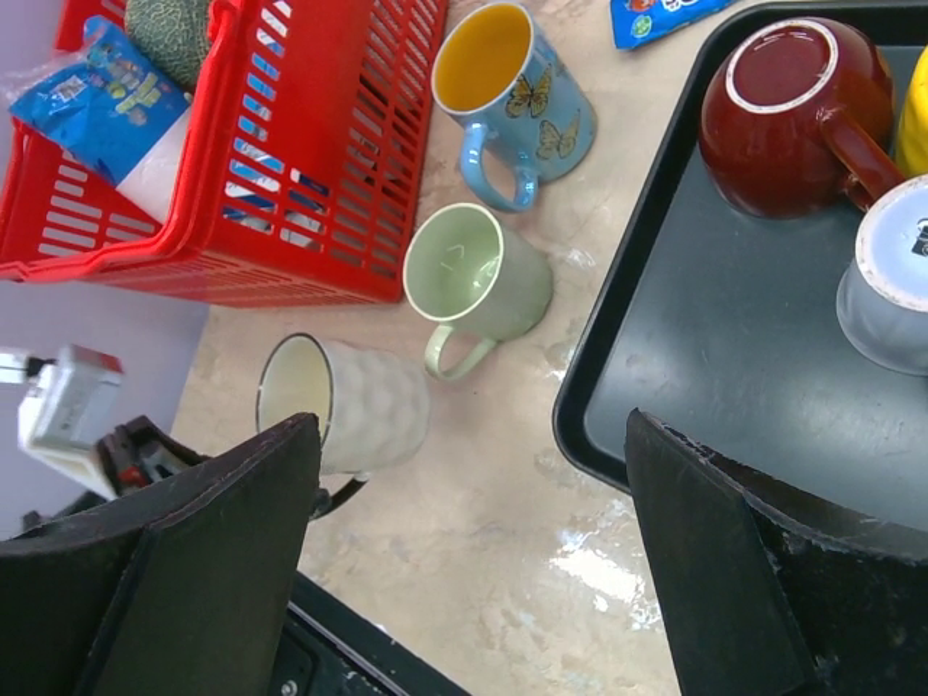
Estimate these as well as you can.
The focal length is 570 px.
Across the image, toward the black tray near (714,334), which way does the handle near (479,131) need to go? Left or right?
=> right
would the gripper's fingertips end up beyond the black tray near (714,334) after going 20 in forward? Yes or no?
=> yes
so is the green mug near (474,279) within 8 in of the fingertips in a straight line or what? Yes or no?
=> no
